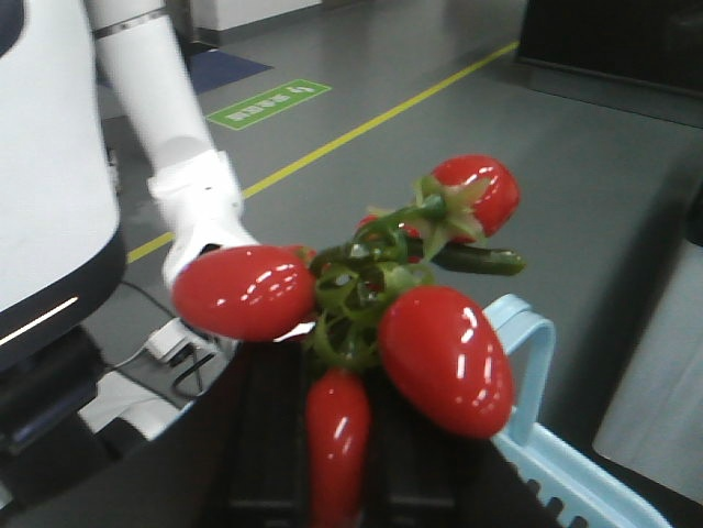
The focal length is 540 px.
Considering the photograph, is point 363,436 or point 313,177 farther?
point 313,177

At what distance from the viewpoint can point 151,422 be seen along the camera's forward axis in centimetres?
86.4

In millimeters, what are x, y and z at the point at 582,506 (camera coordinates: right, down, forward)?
(183, 199, 407)

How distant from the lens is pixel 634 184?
234.6 cm

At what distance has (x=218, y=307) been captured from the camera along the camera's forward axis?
3.98 inches

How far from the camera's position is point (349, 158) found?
2604 mm

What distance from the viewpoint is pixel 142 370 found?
5.100ft

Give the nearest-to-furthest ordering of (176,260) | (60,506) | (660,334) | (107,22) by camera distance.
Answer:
(60,506)
(176,260)
(107,22)
(660,334)

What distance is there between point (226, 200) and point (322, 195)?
5.675 ft

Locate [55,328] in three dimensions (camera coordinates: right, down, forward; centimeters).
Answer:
(-26.3, 8.2, 50.8)

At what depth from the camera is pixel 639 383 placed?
828 millimetres

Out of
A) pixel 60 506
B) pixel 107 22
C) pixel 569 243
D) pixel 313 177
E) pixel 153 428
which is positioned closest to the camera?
pixel 60 506

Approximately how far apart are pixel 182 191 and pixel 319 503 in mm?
556

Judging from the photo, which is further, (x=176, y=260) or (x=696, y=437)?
(x=696, y=437)

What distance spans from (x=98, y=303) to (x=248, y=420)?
1.643 feet

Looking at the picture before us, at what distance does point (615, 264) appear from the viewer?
1898mm

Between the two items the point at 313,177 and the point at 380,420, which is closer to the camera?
the point at 380,420

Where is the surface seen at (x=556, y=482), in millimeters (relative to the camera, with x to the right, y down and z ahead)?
(168, 186, 418)

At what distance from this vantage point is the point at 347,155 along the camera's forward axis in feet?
8.66

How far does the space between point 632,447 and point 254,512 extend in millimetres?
981

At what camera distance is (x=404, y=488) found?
0.255 ft

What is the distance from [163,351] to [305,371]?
1.55 metres

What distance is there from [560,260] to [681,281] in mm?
1255
